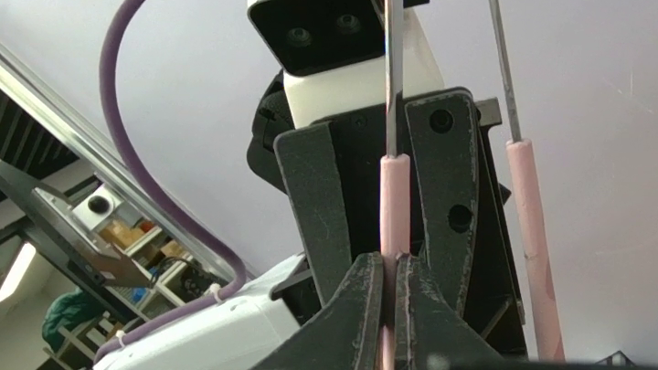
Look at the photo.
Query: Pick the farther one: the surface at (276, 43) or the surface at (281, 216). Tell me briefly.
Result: Farther: the surface at (281, 216)
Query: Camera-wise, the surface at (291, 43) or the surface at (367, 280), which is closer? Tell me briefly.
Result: The surface at (367, 280), it seems.
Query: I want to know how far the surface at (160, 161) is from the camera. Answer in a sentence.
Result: I'd estimate 77.8 centimeters.
